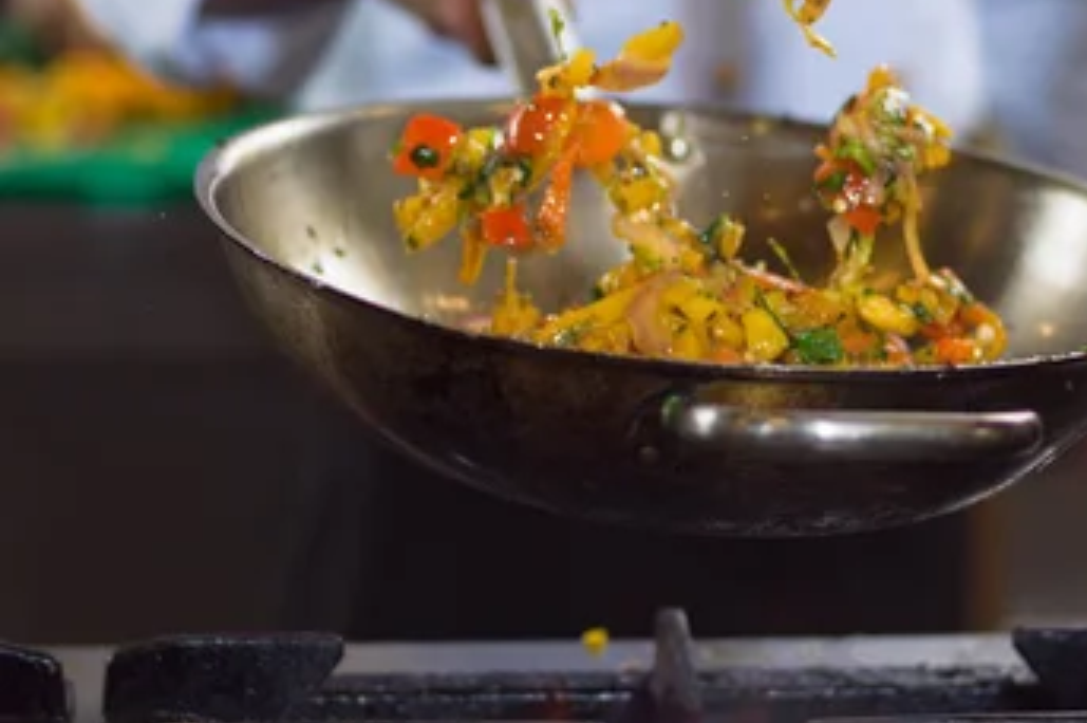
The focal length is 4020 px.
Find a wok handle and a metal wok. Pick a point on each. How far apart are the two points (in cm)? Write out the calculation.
Wok handle: pixel (850, 432), depth ≈ 124.1 cm
Metal wok: pixel (701, 413), depth ≈ 125.5 cm
Gap across the image ≈ 4.6 cm
Depth gap = 125.5 − 124.1 = 1.4 cm
Straight-line distance = √(gap across the image² + depth gap²) = √(4.6² + 1.4²) = 4.8 cm
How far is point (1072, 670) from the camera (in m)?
1.456
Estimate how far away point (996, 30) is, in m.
2.278
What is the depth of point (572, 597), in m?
2.081
